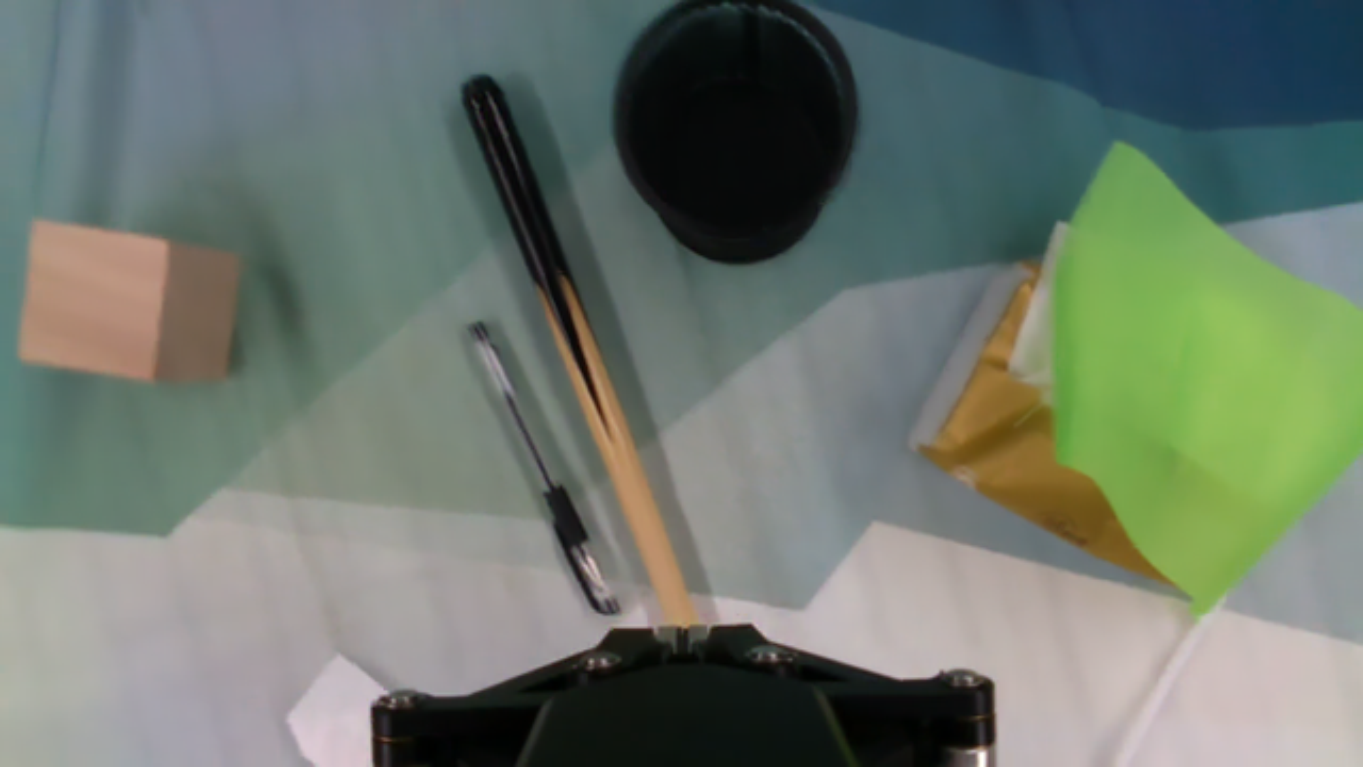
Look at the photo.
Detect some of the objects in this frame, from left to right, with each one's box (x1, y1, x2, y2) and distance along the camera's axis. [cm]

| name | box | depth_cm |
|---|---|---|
| wooden block | [19, 222, 241, 381] | 40.4 |
| white paper scrap | [288, 656, 385, 767] | 45.8 |
| black pen | [469, 322, 620, 616] | 44.9 |
| black cup | [613, 0, 858, 262] | 44.6 |
| gold foil packet | [912, 264, 1165, 582] | 39.3 |
| white paper scrap | [1009, 222, 1067, 403] | 38.6 |
| green paper flag | [1054, 143, 1363, 614] | 38.4 |

